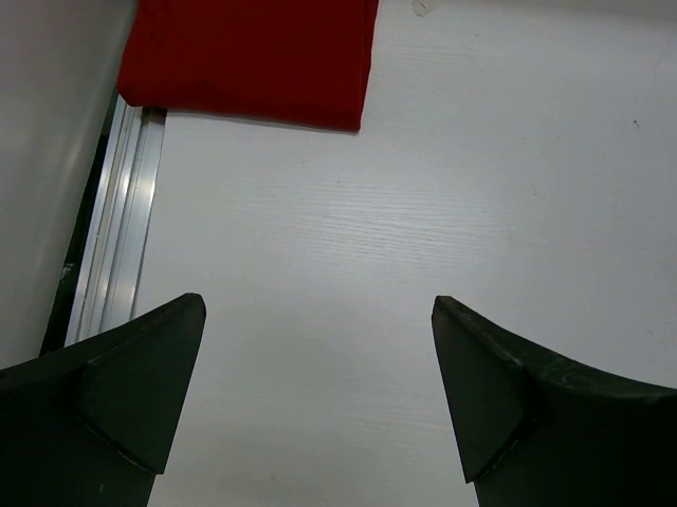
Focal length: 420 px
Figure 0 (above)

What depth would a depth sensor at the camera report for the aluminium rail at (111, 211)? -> The depth is 0.435 meters.
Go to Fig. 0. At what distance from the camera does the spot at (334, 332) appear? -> 0.411 meters.
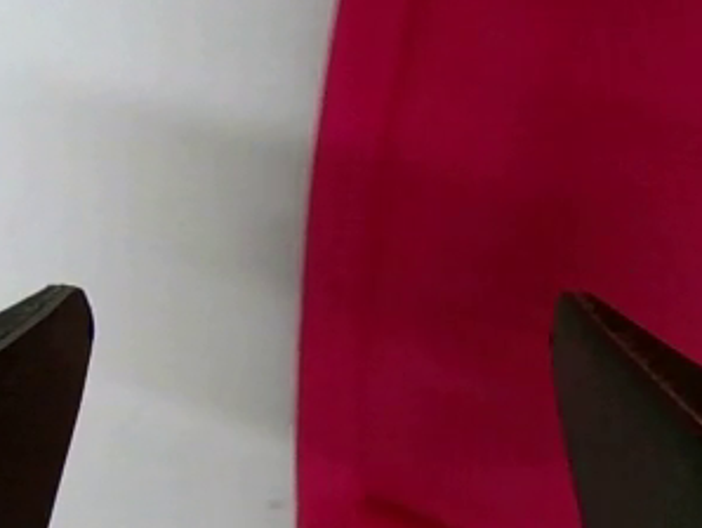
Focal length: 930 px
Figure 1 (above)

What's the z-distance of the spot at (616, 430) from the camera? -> 0.114 meters.
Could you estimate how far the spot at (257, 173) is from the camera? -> Depth: 0.217 meters.
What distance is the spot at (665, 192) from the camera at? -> Roughly 0.184 meters.
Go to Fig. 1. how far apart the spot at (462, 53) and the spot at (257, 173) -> My estimate is 0.059 meters.
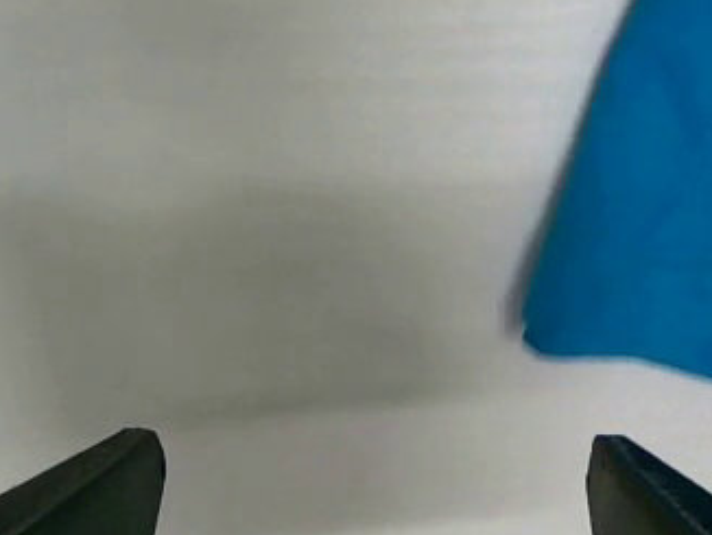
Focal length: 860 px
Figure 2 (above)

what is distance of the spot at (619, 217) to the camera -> I'd say 0.180 meters.
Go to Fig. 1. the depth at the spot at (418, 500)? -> It's about 0.248 meters away.
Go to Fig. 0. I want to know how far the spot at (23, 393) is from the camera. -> 0.065 meters, roughly.
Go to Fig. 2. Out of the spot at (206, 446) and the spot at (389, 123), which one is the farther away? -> the spot at (206, 446)
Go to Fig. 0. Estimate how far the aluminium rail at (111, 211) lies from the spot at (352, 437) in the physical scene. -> Looks like 0.338 meters.
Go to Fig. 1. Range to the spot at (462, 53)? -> Depth: 0.185 meters.
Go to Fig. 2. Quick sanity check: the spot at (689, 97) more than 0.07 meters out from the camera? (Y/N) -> Y.
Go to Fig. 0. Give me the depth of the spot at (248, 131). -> The camera is 0.439 meters from the spot at (248, 131).
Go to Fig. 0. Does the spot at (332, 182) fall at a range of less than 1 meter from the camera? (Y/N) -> Y.
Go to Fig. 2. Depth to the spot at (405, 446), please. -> 0.217 meters from the camera.
